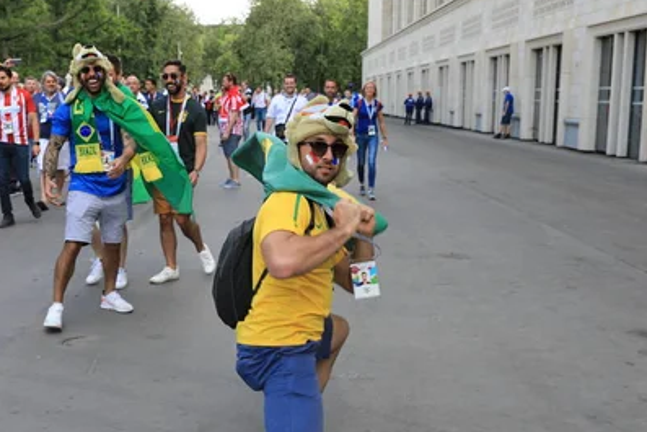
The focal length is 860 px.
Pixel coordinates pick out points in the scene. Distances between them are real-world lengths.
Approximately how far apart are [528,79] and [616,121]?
8.01 meters

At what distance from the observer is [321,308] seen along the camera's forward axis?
3111mm

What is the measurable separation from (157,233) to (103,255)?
3447 millimetres

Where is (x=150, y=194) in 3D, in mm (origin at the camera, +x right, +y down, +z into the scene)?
(-1394, -170, 6897)

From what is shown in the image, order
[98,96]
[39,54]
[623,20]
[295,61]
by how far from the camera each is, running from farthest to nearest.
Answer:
1. [295,61]
2. [39,54]
3. [623,20]
4. [98,96]

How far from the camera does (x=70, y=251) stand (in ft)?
18.9

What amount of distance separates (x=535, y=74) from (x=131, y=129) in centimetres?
2506

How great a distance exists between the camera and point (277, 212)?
2885 millimetres

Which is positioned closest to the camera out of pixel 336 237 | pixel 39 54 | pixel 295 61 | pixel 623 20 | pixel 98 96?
pixel 336 237

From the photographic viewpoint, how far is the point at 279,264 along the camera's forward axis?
109 inches

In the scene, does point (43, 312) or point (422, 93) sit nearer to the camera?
point (43, 312)

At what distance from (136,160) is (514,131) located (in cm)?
2591

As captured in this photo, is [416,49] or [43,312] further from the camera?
[416,49]

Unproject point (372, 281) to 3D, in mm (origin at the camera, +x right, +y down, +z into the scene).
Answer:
(173, 232, 3047)

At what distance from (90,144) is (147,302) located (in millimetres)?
1305

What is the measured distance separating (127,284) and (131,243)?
6.47 feet

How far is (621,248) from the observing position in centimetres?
865

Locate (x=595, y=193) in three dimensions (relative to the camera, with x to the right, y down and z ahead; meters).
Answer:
(4.27, -0.35, 13.58)

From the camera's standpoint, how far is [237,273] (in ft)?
9.93

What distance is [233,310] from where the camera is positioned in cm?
304

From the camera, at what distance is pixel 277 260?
2782 mm

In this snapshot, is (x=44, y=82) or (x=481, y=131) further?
(x=481, y=131)

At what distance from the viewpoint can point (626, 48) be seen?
829 inches
